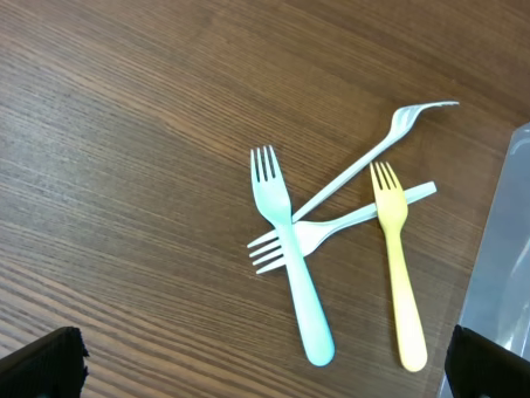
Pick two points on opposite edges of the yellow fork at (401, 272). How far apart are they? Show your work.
True span ≈ 15.7 cm
Edge pixels: (385, 163), (417, 370)
Span in pixels = √((417 − 385)² + (370 − 163)²) = 209 px
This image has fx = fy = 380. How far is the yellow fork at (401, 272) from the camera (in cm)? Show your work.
Depth = focal length × true span ÷ span in pixels = 380 × 15.7 ÷ 209 = 28.5 cm
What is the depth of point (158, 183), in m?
0.260
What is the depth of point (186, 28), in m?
0.279
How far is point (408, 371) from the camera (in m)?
0.283
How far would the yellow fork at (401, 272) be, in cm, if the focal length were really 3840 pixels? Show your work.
Depth = focal length × true span ÷ span in pixels = 3840 × 15.7 ÷ 209 = 288.5 cm
